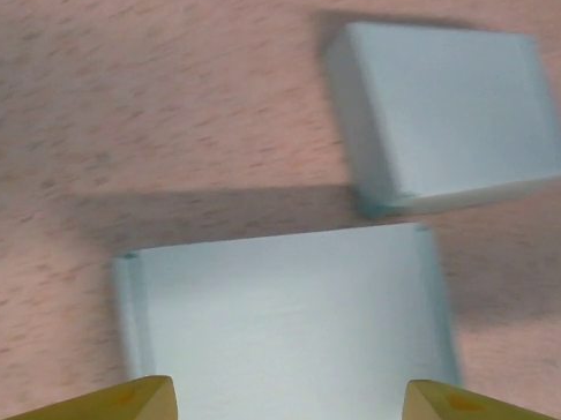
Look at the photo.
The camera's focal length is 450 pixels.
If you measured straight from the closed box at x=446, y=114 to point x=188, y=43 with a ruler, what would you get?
15.0cm
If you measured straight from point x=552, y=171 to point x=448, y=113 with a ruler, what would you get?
8.9cm
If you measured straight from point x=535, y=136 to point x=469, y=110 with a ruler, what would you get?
5.7cm
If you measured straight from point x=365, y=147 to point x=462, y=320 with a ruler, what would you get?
12.7cm
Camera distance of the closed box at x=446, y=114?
25.9cm
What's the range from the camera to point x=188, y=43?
25.1cm
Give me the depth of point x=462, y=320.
27.9cm
